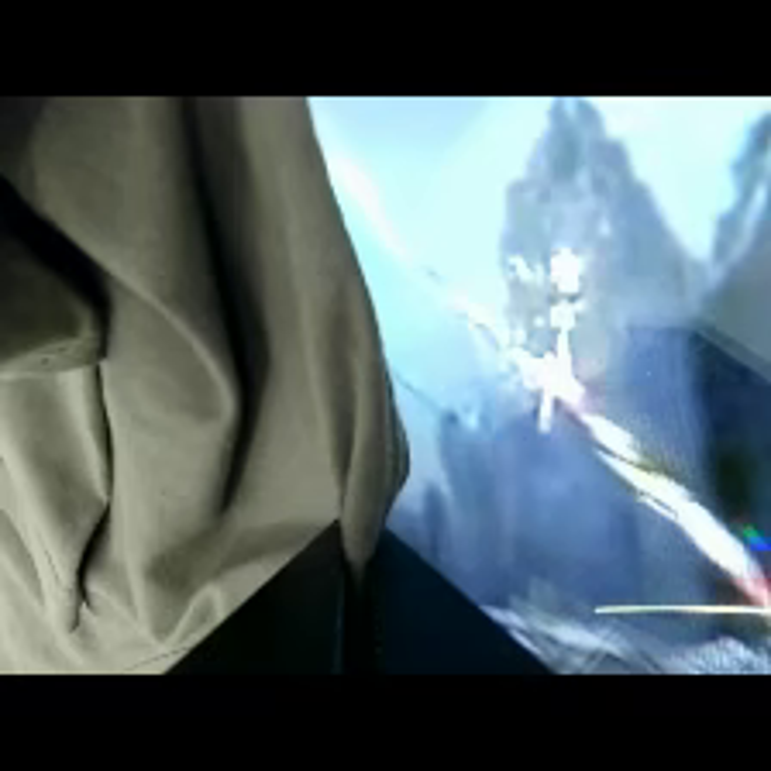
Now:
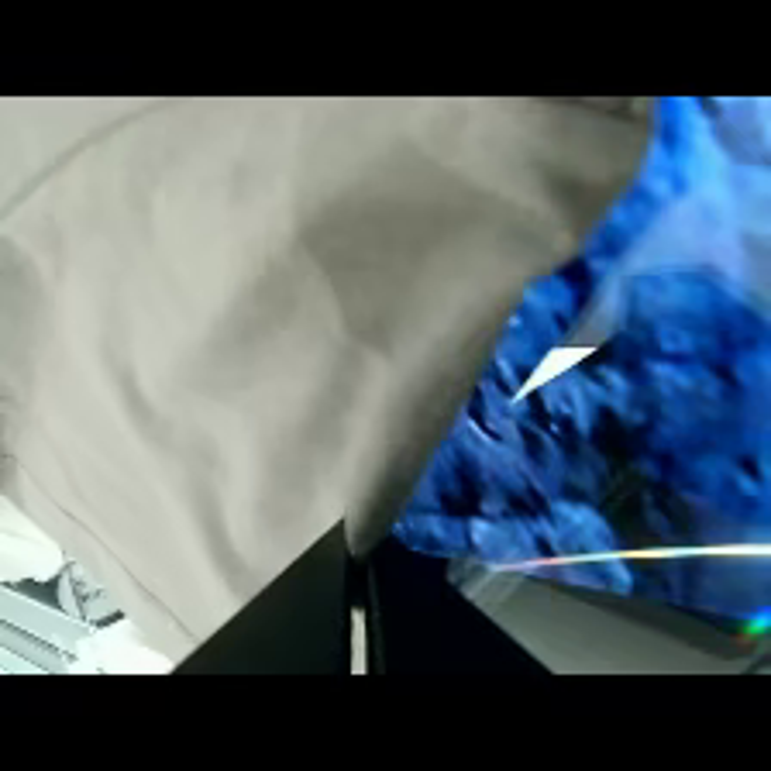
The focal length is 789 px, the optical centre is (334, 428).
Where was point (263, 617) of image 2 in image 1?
on the gripper
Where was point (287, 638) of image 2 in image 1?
on the gripper
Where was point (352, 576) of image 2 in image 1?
on the gripper
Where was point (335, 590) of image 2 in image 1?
on the gripper
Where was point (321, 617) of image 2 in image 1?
on the gripper
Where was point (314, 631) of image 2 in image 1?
on the gripper
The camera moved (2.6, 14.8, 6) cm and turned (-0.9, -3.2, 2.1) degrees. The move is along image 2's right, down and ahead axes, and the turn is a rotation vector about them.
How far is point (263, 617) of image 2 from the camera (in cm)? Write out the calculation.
Same point in image 1: it moves with the camera, so can't triangulate
Depth ~ 11.5 cm
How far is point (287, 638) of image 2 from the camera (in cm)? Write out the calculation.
Same point in image 1: it moves with the camera, so can't triangulate
Depth ~ 10.8 cm
